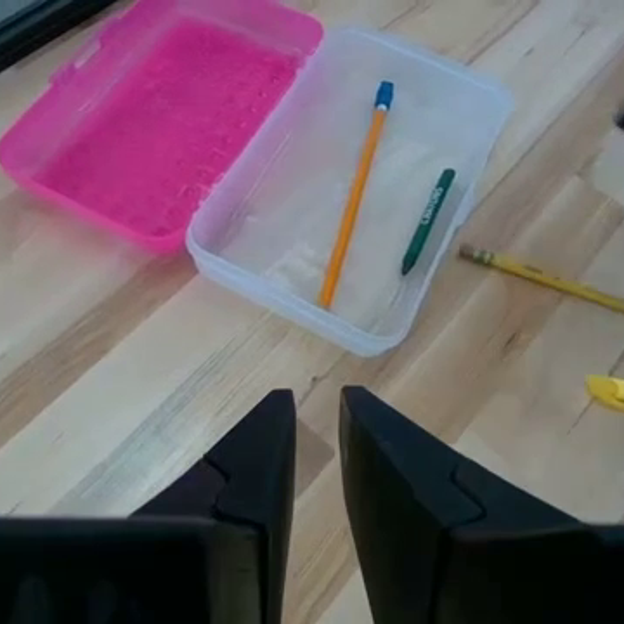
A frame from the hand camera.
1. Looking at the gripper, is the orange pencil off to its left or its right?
right
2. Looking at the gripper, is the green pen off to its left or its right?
right
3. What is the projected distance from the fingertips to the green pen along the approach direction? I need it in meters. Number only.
0.276
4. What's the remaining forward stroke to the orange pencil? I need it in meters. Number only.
0.338
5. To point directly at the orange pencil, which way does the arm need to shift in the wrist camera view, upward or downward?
up
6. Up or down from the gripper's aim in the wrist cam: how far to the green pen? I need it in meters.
up: 0.008
